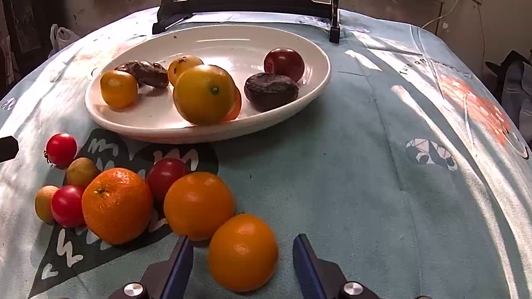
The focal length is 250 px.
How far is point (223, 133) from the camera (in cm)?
16.3
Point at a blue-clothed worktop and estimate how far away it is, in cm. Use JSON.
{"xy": [392, 196], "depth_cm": 15.5}
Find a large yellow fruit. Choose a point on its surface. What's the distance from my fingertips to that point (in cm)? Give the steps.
Where the fingertips would meet: pixel (246, 246), depth ≈ 12.9 cm
Large yellow fruit: pixel (204, 94), depth ≈ 13.1 cm
Ahead = object depth - fingertip depth = 13.1 - 12.9 = 0.2 cm
Right of the fingertips ≈ -2.2 cm
Down from the fingertips ≈ -8.1 cm
Distance = √(ahead² + right² + down²) = √(0.2² + (-2.2)² + (-8.1)²) = 8.4 cm
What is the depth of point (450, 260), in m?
0.112
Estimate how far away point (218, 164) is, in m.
0.180
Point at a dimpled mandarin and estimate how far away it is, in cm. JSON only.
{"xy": [116, 206], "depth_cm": 12.4}
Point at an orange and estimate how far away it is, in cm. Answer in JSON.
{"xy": [243, 252], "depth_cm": 11.0}
